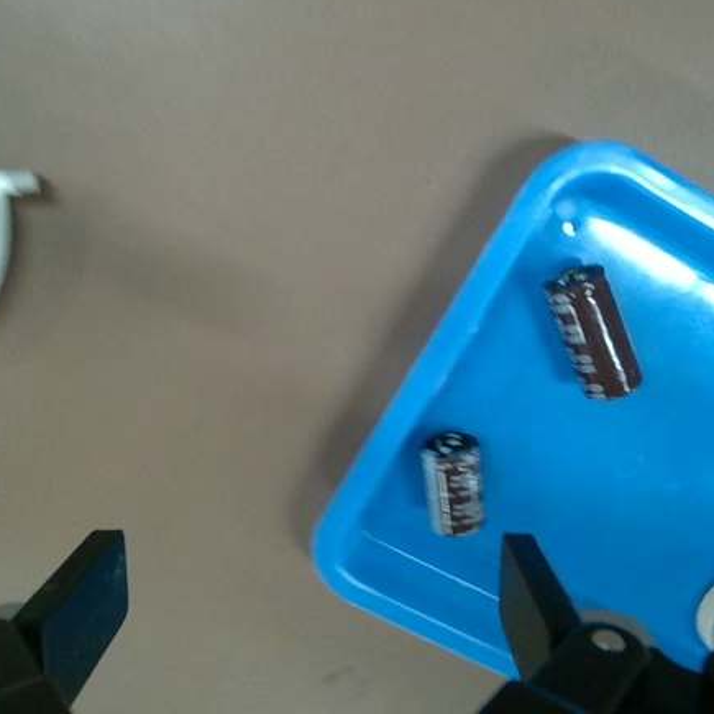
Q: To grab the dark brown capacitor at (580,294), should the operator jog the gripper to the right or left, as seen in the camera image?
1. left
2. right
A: 2. right
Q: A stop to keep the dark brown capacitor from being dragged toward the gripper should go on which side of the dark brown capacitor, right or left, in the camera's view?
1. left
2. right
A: 1. left
